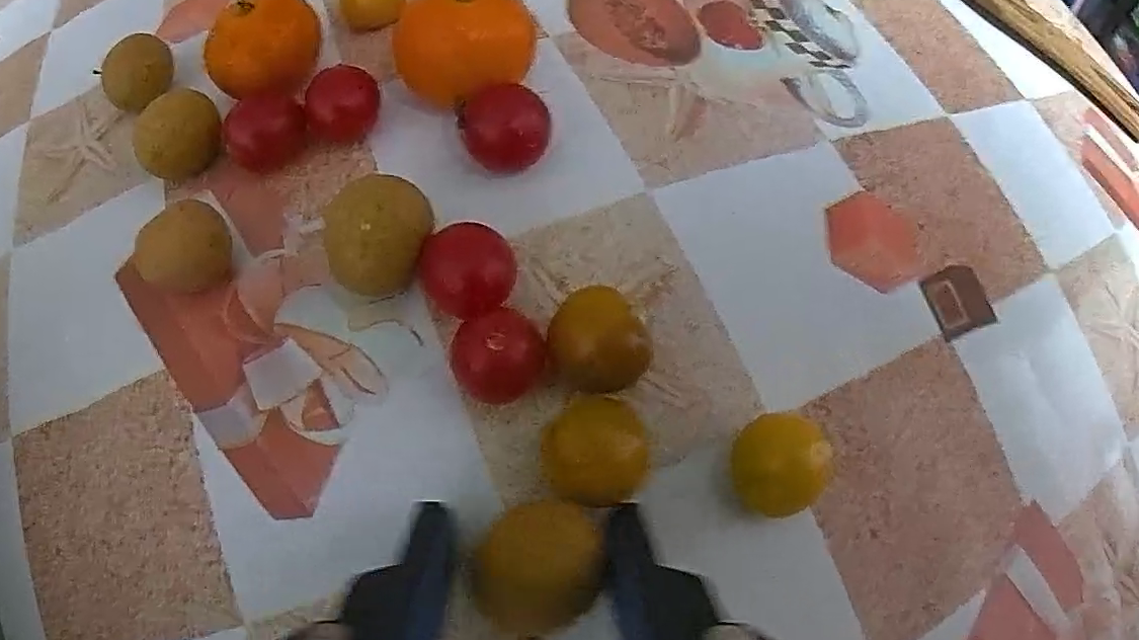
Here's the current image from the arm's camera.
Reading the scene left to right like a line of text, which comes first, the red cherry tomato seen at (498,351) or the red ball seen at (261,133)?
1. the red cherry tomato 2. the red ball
2
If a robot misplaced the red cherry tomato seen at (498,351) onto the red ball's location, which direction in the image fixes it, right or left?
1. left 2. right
2
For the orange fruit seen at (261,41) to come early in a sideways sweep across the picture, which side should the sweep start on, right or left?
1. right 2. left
2
